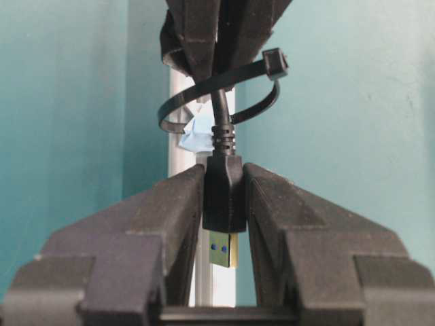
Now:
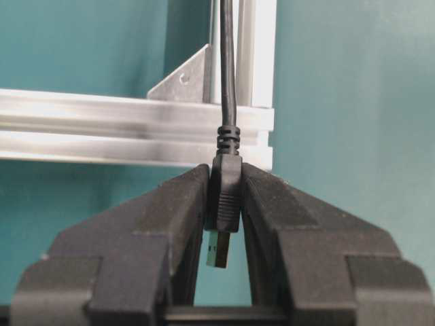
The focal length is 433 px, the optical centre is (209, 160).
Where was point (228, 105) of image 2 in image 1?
moved
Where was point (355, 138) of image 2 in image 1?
out of view
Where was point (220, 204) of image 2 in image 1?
moved
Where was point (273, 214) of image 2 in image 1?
on the gripper
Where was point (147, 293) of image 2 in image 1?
on the gripper
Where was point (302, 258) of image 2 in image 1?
on the gripper
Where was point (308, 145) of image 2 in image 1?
out of view
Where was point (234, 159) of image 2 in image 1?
moved
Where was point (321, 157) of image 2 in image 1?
out of view
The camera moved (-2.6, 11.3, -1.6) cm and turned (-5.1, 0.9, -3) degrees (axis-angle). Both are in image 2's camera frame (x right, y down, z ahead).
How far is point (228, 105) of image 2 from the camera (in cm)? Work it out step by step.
In image 1: it moved, so can't triangulate
Depth by eye: about 16.1 cm
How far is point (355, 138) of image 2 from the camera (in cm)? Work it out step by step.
In image 1: out of view, so can't triangulate
Depth by eye: about 23.9 cm
